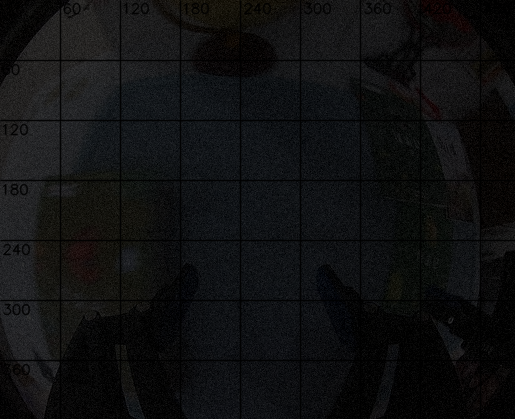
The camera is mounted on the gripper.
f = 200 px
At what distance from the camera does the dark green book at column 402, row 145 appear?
about 22.5 centimetres
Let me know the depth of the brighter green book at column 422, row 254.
about 19.9 centimetres
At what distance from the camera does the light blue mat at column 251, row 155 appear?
about 19.9 centimetres
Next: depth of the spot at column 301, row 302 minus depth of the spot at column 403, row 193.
about -3.4 centimetres
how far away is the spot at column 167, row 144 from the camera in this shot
about 19.1 centimetres
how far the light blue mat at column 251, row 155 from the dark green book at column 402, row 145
about 23.2 centimetres
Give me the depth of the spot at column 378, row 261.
about 19.4 centimetres
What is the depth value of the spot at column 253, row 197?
about 19.0 centimetres
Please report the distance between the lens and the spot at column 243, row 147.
about 20.0 centimetres
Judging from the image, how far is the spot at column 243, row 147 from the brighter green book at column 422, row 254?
about 27.6 centimetres
